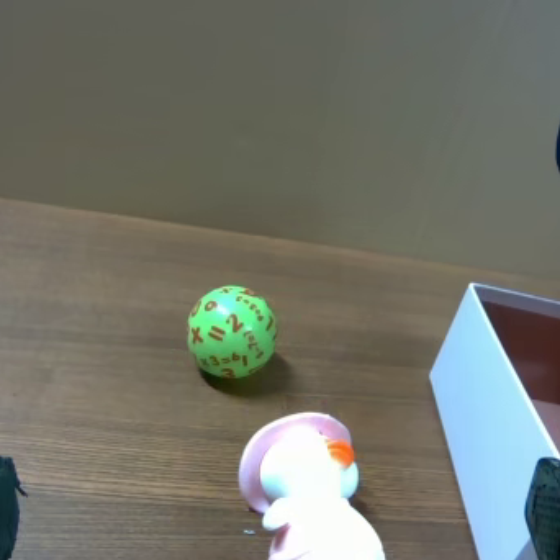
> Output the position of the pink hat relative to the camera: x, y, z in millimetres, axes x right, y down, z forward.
(23, 71, 295)
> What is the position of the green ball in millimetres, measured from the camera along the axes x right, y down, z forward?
(-29, 19, 352)
